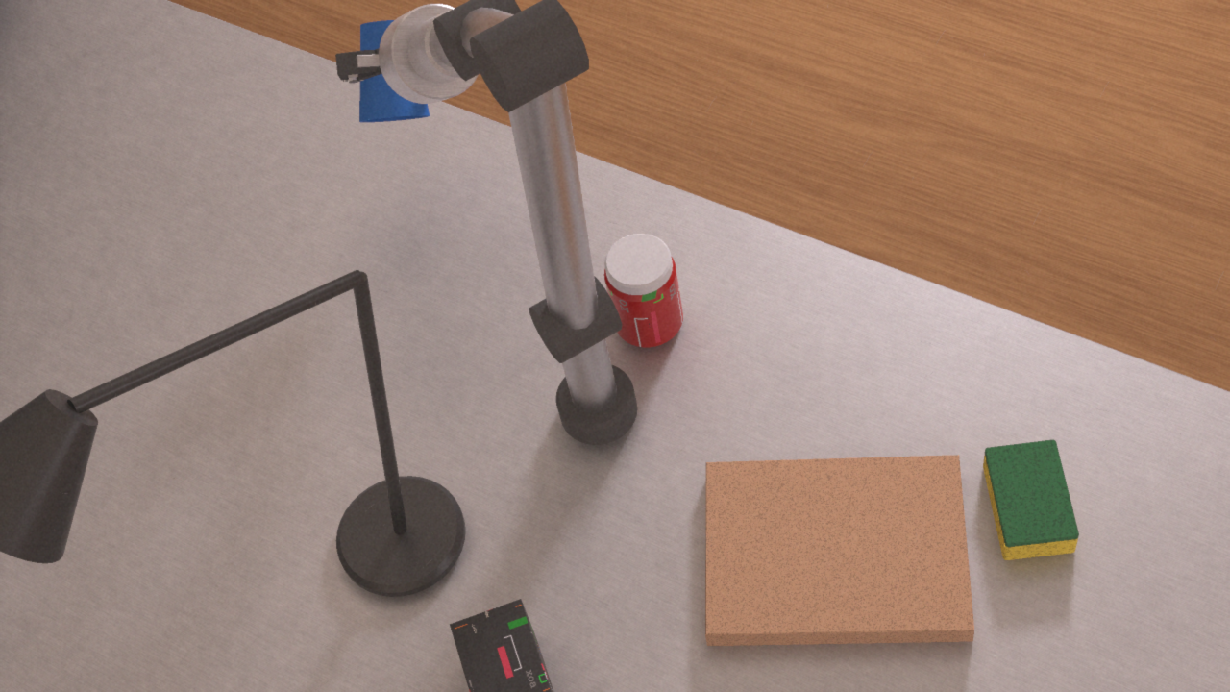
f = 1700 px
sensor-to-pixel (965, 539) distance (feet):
5
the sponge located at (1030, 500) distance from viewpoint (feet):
5
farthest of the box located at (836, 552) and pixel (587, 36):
pixel (587, 36)
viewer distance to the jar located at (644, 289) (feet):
5
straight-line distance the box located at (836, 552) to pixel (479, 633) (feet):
1
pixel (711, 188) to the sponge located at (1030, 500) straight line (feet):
4
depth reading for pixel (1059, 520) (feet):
5
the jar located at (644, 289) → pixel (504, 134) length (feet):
1
